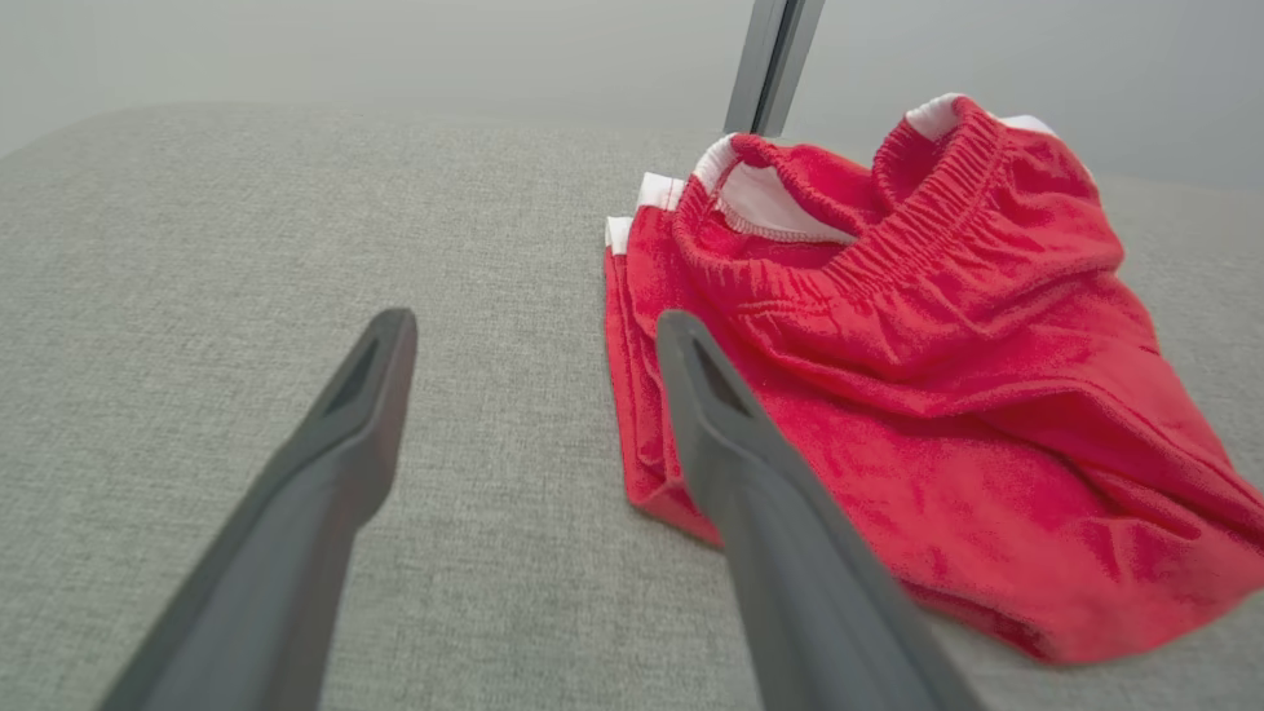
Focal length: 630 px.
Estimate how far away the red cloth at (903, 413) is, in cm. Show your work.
True span ≈ 17.7 cm
Endpoints: (745, 135), (1043, 660)
Span in pixels = √((1043 − 745)² + (660 − 135)²) = 604 px
Distance from the camera = focal length × true span / span in pixels = 630 × 17.7 / 604 = 18.5 cm
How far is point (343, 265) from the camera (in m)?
0.26
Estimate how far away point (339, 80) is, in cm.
69.4
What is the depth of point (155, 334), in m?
0.22
